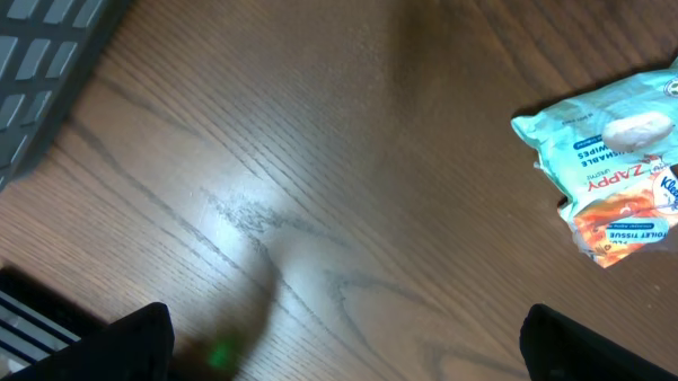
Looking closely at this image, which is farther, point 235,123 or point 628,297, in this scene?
point 628,297

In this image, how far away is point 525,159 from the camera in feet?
0.914

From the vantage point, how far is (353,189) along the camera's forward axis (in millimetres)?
292

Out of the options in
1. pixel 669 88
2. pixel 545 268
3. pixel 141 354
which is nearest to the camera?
pixel 141 354

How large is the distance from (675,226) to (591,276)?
2.93 inches

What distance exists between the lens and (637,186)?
246mm

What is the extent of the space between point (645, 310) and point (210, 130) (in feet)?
1.296

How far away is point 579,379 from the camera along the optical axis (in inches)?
2.83

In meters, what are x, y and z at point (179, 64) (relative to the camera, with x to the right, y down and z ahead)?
(-0.118, -0.093, 0.273)

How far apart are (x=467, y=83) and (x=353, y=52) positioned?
86mm

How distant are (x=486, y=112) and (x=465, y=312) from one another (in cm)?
17.1

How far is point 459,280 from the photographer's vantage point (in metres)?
0.308

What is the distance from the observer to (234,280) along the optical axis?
319 mm

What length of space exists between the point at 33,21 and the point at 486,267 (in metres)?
0.342

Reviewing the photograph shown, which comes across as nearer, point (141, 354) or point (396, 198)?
point (141, 354)

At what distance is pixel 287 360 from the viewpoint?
0.339 metres

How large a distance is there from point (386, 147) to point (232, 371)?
0.255 m

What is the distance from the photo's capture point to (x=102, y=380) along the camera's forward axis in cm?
7.1

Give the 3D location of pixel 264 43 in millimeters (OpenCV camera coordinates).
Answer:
(-54, -106, 266)

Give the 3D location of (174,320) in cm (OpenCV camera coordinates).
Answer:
(-15.0, 11.9, 33.3)

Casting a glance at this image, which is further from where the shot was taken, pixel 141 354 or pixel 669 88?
pixel 669 88

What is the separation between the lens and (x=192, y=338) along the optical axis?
338 mm

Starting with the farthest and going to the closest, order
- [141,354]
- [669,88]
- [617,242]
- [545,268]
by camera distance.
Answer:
[545,268]
[617,242]
[669,88]
[141,354]
